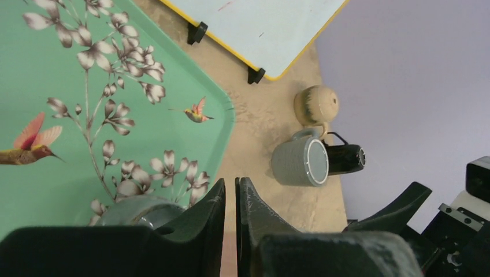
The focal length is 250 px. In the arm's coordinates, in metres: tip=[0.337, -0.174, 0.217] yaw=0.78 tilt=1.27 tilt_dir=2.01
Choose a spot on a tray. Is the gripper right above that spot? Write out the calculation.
Tray: pixel (56, 69)
Spot straight below the gripper: (111, 196)
Offset right in the picture ≈ -0.075 m
Offset up in the picture ≈ 0.126 m
Picture right, in the arm's axes = (cos(yaw), sin(yaw)) = (cos(0.78), sin(0.78)) = (0.711, 0.703)
Picture up, in the arm's axes = (-sin(yaw), cos(yaw)) = (-0.703, 0.711)
Move = offset right * picture right + offset up * picture up = -0.075 * (0.711, 0.703) + 0.126 * (-0.703, 0.711) = (-0.142, 0.037) m
New position = tip + move = (0.337, -0.174) + (-0.142, 0.037) = (0.195, -0.137) m
Length of the move = sqrt((-0.142)^2 + 0.037^2) = 0.147 m
Lined up (within 0.02 m)? 0.147 >= 0.02, so no
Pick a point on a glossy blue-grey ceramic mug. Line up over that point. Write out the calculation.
Glossy blue-grey ceramic mug: pixel (300, 158)
Spot straight below the gripper: (111, 196)
Offset right in the picture ≈ 0.302 m
Offset up in the picture ≈ 0.084 m
Picture right, in the arm's axes = (cos(yaw), sin(yaw)) = (cos(0.78), sin(0.78)) = (0.711, 0.703)
Picture up, in the arm's axes = (-sin(yaw), cos(yaw)) = (-0.703, 0.711)
Move = offset right * picture right + offset up * picture up = 0.302 * (0.711, 0.703) + 0.084 * (-0.703, 0.711) = (0.156, 0.272) m
New position = tip + move = (0.337, -0.174) + (0.156, 0.272) = (0.493, 0.098) m
Length of the move = sqrt(0.156^2 + 0.272^2) = 0.314 m
Lined up already (within 0.02 m)? 0.314 >= 0.02, so no
